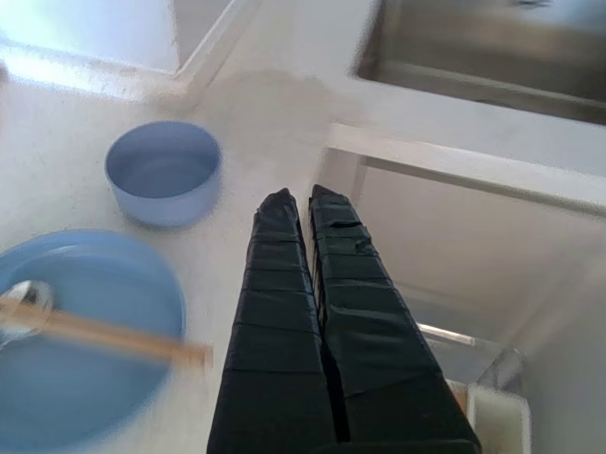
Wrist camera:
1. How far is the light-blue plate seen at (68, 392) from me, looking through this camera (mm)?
Maybe 364 mm.
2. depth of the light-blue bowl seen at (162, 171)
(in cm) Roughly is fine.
50 cm.
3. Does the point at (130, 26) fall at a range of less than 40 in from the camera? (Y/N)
Y
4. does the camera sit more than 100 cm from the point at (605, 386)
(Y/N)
N
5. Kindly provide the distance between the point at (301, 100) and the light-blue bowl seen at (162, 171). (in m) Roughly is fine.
Roughly 0.21 m in a straight line.
